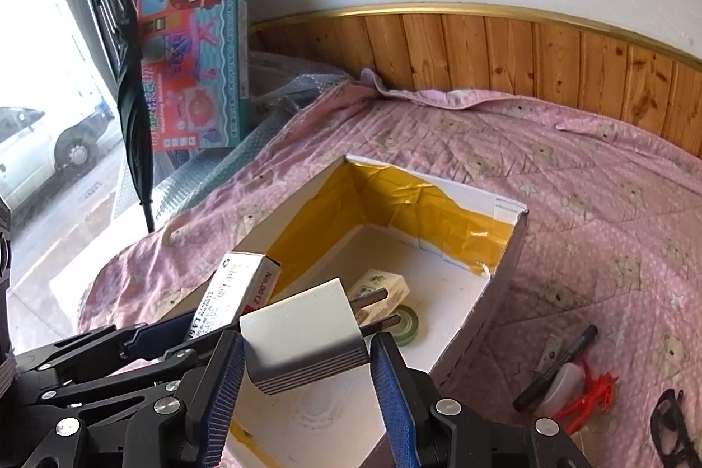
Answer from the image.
Input: Is the width of the white plug charger above 9 cm? Answer yes or no.
Output: No
Input: Please compare the colourful toy box and the white plug charger and say which is nearer to the camera.
Output: white plug charger
Input: In terms of depth, which comes first from the camera: the folded black umbrella or the black marker?
Output: black marker
Input: How far is it from the black marker at (550, 373) over to the folded black umbrella at (135, 104), in centimetres? Roughly is fine. Digits only.
Output: 85
Input: Please estimate how far the white plug charger at (303, 336) lies from the colourful toy box at (197, 54). Report lengths in centimetres. Roughly is fine. Digits only.
Output: 79
